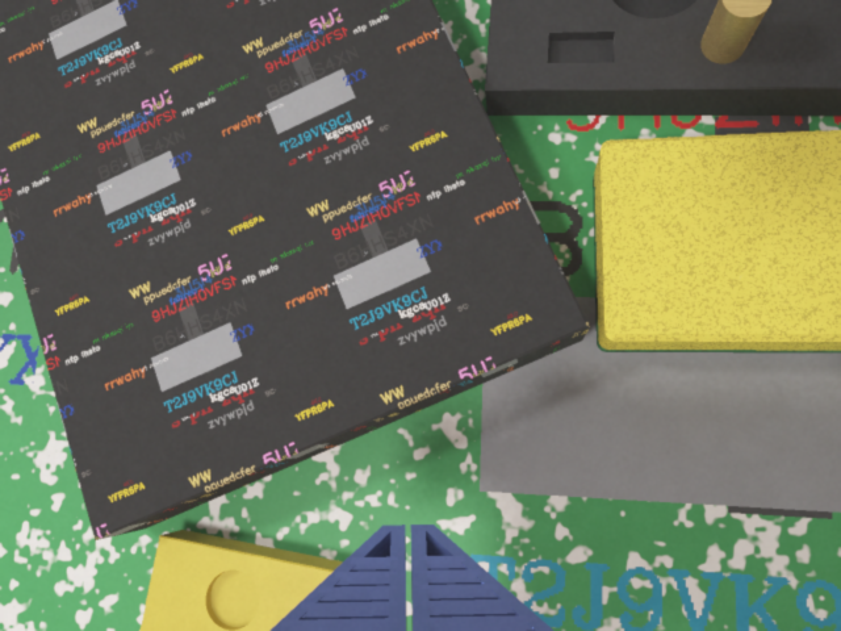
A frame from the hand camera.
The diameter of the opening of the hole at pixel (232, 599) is 2 centimetres.
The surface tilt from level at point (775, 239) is 0 degrees.
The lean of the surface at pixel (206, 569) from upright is 90 degrees.
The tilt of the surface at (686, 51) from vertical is 90 degrees.
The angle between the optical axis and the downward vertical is 14 degrees.
